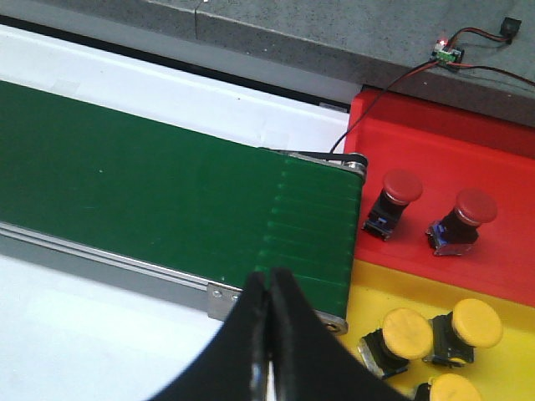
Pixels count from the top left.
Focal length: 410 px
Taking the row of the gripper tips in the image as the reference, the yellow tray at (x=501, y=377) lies below it.
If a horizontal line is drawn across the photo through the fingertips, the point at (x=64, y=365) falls below it.
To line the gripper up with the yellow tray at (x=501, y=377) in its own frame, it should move 207 millimetres to the right and 214 millimetres down.
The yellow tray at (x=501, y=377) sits 354 millimetres from the gripper's fingertips.
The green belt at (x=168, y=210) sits 253 millimetres from the gripper's fingertips.
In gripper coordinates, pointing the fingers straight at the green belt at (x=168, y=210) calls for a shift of 88 millimetres to the left and 69 millimetres down.
